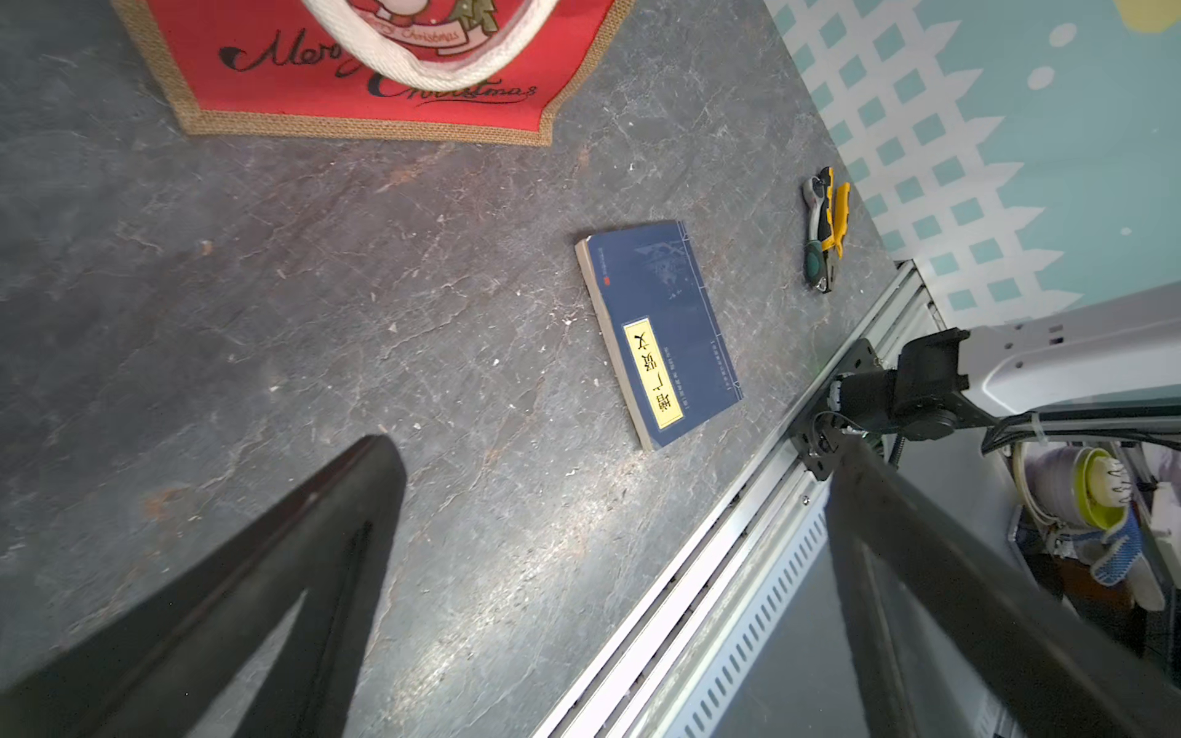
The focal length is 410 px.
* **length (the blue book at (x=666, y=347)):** 17.4 cm
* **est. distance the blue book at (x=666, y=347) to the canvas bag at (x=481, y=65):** 23.3 cm
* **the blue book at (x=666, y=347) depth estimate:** 36.1 cm
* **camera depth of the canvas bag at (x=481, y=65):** 22.9 cm
